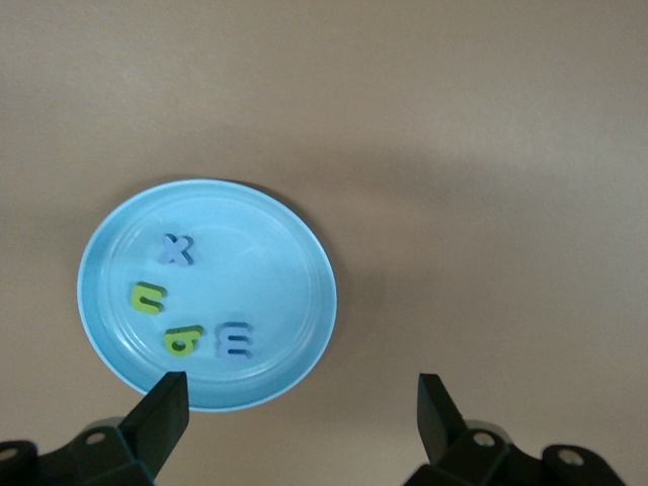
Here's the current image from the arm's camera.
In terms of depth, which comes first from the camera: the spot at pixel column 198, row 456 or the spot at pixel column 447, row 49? the spot at pixel column 447, row 49
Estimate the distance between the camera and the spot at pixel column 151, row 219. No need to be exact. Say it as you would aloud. thirty centimetres
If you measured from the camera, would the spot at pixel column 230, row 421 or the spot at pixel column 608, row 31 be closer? the spot at pixel column 608, row 31
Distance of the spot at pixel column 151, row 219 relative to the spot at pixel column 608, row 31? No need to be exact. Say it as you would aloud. thirty-nine centimetres
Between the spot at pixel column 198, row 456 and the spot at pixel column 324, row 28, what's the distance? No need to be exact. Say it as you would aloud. forty centimetres
